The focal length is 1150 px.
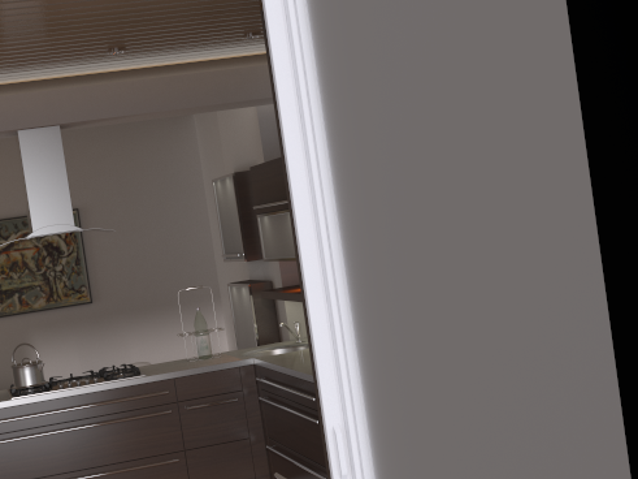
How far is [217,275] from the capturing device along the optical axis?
986cm

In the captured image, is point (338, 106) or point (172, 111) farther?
point (172, 111)

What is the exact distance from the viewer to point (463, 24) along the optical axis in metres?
3.59

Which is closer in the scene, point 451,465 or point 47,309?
point 451,465

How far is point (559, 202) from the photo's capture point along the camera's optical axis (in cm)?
367

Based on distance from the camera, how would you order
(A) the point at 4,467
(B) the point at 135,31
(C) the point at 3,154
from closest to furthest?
(B) the point at 135,31 → (A) the point at 4,467 → (C) the point at 3,154

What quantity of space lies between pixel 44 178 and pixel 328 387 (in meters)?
3.62

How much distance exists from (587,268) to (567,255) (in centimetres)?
8

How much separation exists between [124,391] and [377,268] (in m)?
3.45

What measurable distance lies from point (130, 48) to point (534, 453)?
3.35 m

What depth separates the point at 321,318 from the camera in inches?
137

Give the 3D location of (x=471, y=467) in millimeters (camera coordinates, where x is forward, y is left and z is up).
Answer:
(3564, -459, -695)

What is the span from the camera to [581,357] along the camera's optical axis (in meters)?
3.69

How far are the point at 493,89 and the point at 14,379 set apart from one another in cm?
390

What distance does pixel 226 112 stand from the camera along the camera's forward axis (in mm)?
8198

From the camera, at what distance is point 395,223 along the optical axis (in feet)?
11.5

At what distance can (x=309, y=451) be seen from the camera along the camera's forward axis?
599 cm

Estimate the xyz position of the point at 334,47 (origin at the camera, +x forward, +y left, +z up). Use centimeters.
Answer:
(346, -4, 57)

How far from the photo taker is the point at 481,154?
11.8ft

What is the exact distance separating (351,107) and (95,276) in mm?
6412

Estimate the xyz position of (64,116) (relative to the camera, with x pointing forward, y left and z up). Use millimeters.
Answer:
(6592, 1475, 715)

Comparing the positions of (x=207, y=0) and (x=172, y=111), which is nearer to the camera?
(x=207, y=0)

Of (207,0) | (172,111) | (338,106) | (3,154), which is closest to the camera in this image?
(338,106)
